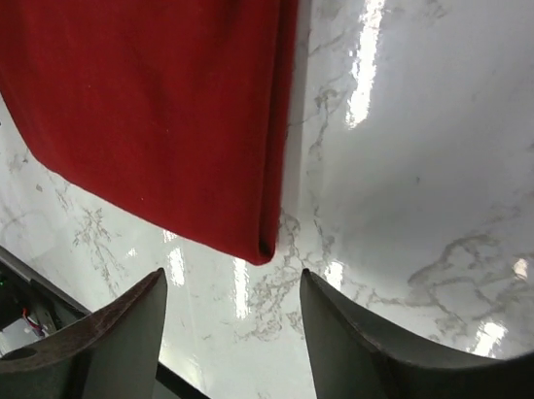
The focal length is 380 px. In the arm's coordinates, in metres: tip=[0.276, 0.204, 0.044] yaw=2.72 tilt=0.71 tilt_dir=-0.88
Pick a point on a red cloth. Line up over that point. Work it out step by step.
Red cloth: at (149, 98)
Going straight down, the gripper lands at: (271, 247)
Offset right in the picture ≈ -0.057 m
Offset up in the picture ≈ 0.058 m
Picture right, in the arm's axes = (cos(yaw), sin(yaw)) = (cos(2.72), sin(2.72)) = (-0.912, 0.409)
Picture up, in the arm's axes = (-sin(yaw), cos(yaw)) = (-0.409, -0.912)
Move = offset right · picture right + offset up · picture up = -0.057 · (-0.912, 0.409) + 0.058 · (-0.409, -0.912) = (0.028, -0.076) m
Target = tip + move = (0.276, 0.204) + (0.028, -0.076) = (0.304, 0.128) m
Distance to move = √(0.028² + (-0.076)²) = 0.081 m
Lined up to begin with (within 0.02 m)? 0.081 ≥ 0.02, so no
